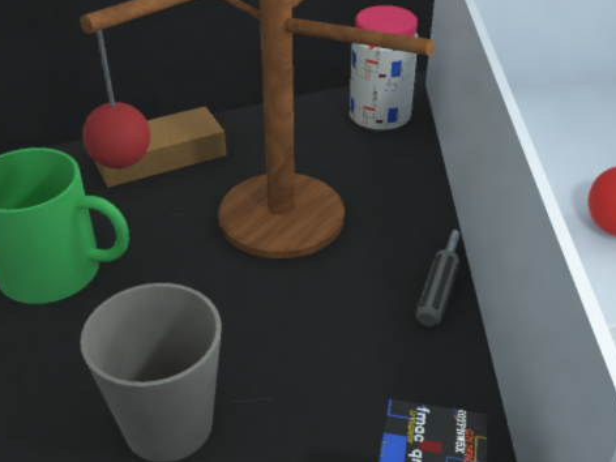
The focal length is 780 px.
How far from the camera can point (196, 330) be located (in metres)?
0.526

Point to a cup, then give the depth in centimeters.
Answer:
[155, 350], 54.3 centimeters

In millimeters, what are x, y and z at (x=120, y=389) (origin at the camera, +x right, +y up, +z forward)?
(-110, -93, 458)

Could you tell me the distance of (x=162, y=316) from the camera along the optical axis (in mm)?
529

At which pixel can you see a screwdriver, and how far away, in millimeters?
[439, 285], 623 millimeters

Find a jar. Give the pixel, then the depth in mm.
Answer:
(383, 72), 784 mm

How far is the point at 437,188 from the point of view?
0.756m

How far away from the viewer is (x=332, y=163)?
2.587 ft

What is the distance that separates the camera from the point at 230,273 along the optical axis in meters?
0.664

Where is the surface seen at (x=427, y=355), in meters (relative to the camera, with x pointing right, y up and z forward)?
(0.090, -0.094, 0.594)

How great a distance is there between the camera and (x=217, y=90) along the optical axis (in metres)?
1.162

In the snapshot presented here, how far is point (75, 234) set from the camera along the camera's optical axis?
2.029 feet

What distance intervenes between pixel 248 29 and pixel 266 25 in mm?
553

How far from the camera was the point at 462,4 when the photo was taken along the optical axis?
0.696 m

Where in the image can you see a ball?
[116, 136]
